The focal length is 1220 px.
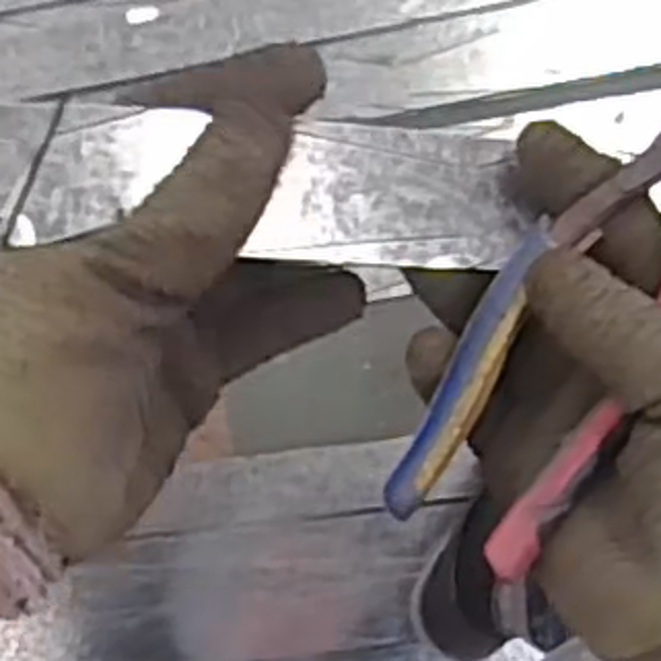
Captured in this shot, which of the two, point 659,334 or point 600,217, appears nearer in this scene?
point 659,334

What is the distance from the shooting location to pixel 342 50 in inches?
35.10

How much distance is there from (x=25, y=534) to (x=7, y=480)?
0.058 feet

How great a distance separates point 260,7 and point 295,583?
0.400 m

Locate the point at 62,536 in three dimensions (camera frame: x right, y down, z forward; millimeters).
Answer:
(-74, 57, 340)

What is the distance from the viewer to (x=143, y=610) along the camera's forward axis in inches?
32.96

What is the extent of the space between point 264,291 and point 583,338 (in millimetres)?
111

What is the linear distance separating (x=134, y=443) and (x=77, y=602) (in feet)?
1.676

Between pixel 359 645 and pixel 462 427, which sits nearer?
pixel 462 427

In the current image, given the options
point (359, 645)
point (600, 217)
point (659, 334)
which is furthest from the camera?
point (359, 645)

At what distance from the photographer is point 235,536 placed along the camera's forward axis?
0.851 meters

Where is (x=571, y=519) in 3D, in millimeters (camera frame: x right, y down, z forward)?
(73, 58, 365)

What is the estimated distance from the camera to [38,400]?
0.327m

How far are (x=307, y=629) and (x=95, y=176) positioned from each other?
21.33 inches

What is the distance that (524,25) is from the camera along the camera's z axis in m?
0.900

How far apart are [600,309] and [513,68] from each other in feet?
1.883

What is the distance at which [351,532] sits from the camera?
83.6 cm

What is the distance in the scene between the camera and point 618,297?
348 mm

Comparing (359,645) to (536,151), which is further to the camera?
(359,645)

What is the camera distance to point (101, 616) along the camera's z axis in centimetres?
82.4

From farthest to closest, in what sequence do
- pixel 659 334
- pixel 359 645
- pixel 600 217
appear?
pixel 359 645, pixel 600 217, pixel 659 334

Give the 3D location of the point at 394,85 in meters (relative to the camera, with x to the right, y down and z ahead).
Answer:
(0.046, -0.173, 0.894)

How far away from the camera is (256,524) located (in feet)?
2.785
